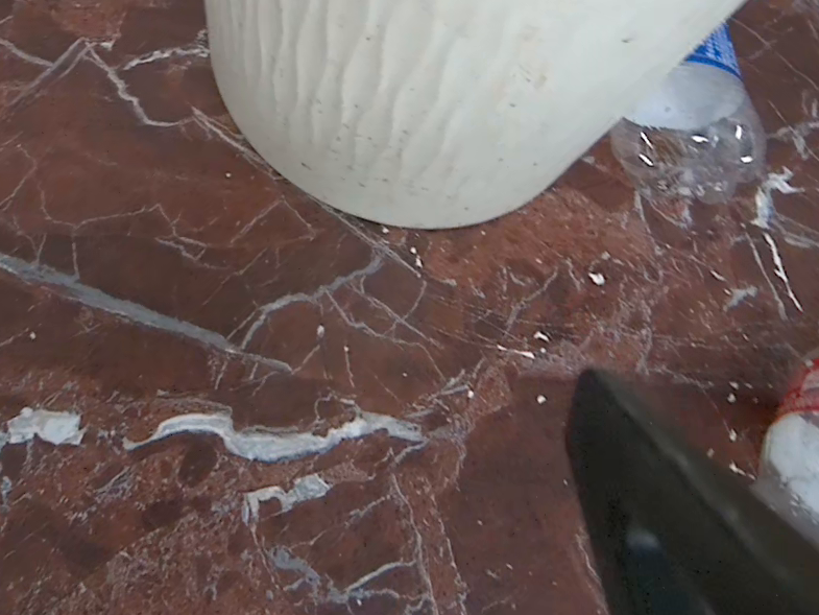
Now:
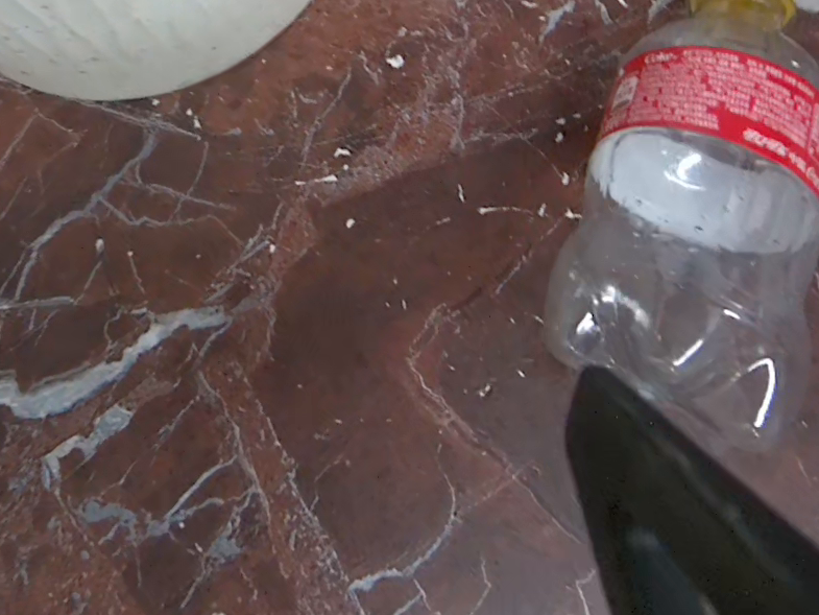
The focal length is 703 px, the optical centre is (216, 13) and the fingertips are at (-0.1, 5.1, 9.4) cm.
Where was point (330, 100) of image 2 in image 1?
[536, 288]
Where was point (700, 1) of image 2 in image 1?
out of view
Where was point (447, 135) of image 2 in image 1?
[634, 357]
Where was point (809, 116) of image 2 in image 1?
out of view
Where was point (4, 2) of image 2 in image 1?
[381, 117]
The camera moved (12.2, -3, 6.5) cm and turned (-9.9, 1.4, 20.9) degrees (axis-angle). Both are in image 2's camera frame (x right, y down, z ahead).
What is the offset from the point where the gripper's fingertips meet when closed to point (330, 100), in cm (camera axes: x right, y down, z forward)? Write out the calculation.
Same point in image 1: (536, 288)
Lens distortion: small
Without the rotation = (536, 288) rotated by (9.9, -1.4, -20.9) degrees = (557, 35)
Parallax in x = 557 - 330 = 227 px
Pixels from centre = 557 - 216 = 341 px
Depth = (focal length * move right - pixels from centre * move ahead) / parallax = (703 * 12.2 - 341 * 6.5) / 227 = (8576.6 - 2216.5) / 227 = 6360.1 / 227 = 28.0 cm
Right of the camera: about 4.5 cm
Down from the camera: about 3.2 cm
Offset = (right, down, depth) - fingertips = (4.5, 3.2, 28.0) - (-0.1, 5.1, 9.4) = (4.6, -1.9, 18.6) cm
Would closing now pinch that exact spot? no
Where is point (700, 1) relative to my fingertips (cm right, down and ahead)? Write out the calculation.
Same point in image 1: out of view, so can't triangulate
Depth by eye: about 25.9 cm
Right of the camera = (x - centre x) * depth / focal length = (700 - 216) * 25.9 / 703 = 17.8 cm
Down from the camera = (y - centre y) * depth / focal length = (1 - 13) * 25.9 / 703 = -0.4 cm
Offset = (right, down, depth) - fingertips = (17.8, -0.4, 25.9) - (-0.1, 5.1, 9.4) = (17.9, -5.5, 16.5) cm
Would closing now pinch that exact spot? no
